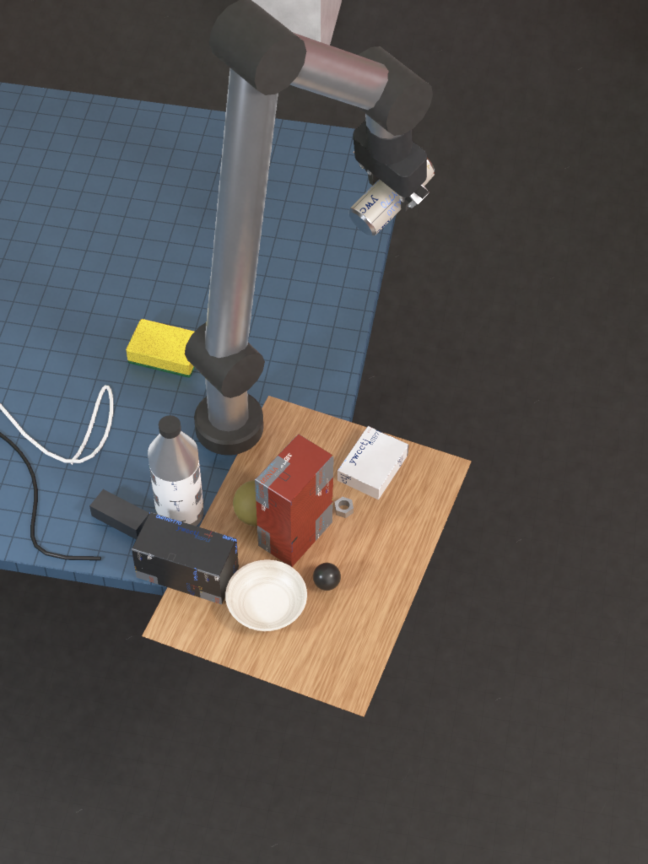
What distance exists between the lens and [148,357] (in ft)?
8.169

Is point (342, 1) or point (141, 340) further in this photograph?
point (342, 1)

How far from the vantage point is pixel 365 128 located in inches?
86.49

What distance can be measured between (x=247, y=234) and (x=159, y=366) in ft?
1.517

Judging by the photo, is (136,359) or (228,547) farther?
(136,359)

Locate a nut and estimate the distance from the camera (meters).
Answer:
[343,502], 2.358 meters

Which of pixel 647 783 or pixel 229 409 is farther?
pixel 647 783

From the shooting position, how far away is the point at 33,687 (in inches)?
112.31

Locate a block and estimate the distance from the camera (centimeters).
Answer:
[118,514], 232.0 centimeters

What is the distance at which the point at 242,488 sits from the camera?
230.9 centimetres

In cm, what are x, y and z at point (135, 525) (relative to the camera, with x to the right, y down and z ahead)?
(-27.1, 13.4, 230.9)

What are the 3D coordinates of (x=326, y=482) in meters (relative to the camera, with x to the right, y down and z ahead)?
(0.003, 0.070, 2.237)

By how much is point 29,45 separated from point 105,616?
1593 millimetres

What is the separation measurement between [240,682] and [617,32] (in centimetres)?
195.2

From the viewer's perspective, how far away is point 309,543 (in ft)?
7.576

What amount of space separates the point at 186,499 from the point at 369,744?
0.740 m

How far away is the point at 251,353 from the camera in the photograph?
226.6 centimetres

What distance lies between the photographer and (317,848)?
268.1 centimetres

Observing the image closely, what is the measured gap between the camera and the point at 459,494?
3.100 m
